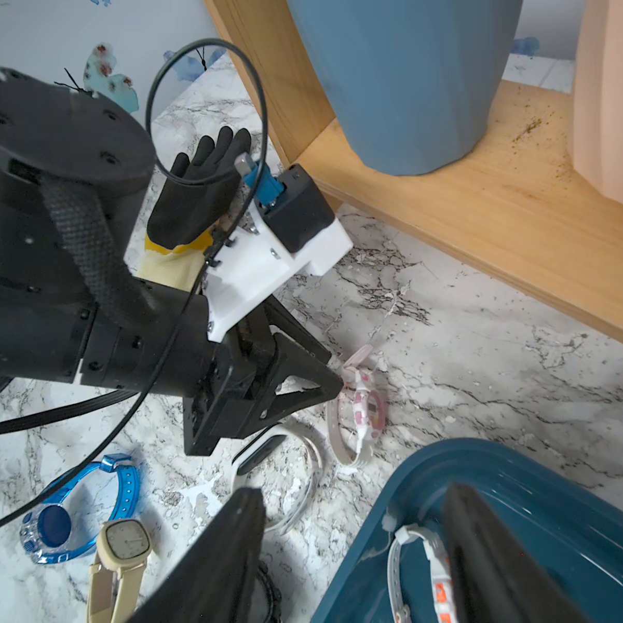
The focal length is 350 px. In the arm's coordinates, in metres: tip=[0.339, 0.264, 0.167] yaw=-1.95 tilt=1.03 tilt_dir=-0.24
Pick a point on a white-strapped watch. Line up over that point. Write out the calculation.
White-strapped watch: pixel (402, 538)
Where the gripper would land: (389, 522)
Offset right in the picture ≈ 0.003 m
Offset up in the picture ≈ -0.007 m
Picture right, in the arm's axes = (cos(yaw), sin(yaw)) = (cos(-1.95), sin(-1.95)) = (-0.370, -0.929)
Picture up, in the arm's axes = (-sin(yaw), cos(yaw)) = (0.929, -0.370)
Move = offset right · picture right + offset up · picture up = 0.003 · (-0.370, -0.929) + (-0.007) · (0.929, -0.370) = (-0.008, 0.000) m
Target = tip + move = (0.339, 0.264) + (-0.008, 0.000) = (0.331, 0.264) m
Distance to move = √((-0.008)² + 0.000²) = 0.008 m
Already lined up (within 0.02 m)? 0.008 < 0.02, so yes
